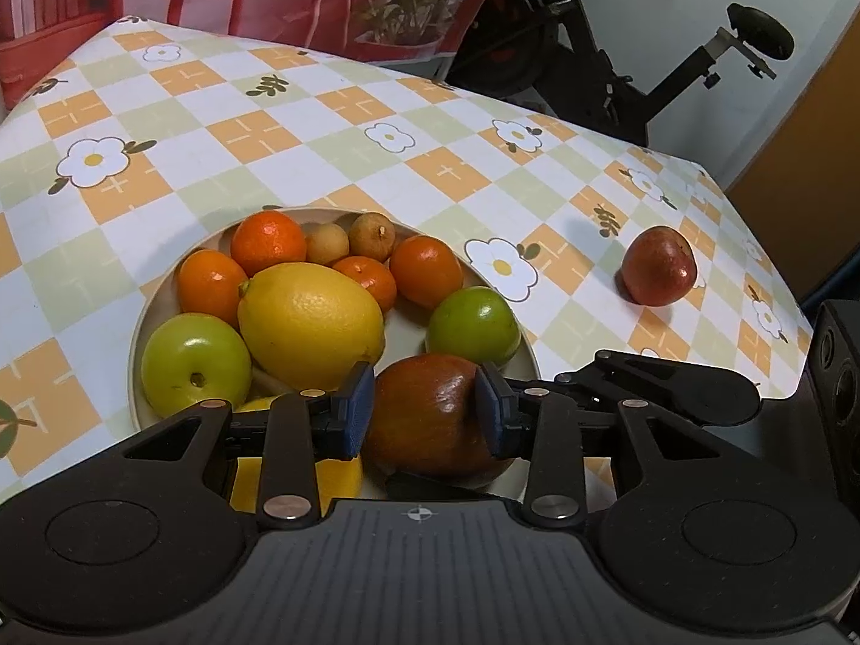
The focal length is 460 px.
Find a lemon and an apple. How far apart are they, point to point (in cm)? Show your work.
Lemon: pixel (310, 322), depth ≈ 16.8 cm
Apple: pixel (195, 358), depth ≈ 15.1 cm
Offset in the image plane ≈ 4.3 cm
Depth offset = 16.8 - 15.1 = 1.7 cm
Distance = √(offset in the image plane² + depth offset²) = √(4.3² + 1.7²) = 4.6 cm
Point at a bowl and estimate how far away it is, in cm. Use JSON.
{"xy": [407, 320], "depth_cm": 24.6}
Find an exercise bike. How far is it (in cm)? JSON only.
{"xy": [512, 51], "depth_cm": 127.9}
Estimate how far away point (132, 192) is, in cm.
24.1
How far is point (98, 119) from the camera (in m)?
0.27
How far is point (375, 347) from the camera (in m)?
0.18
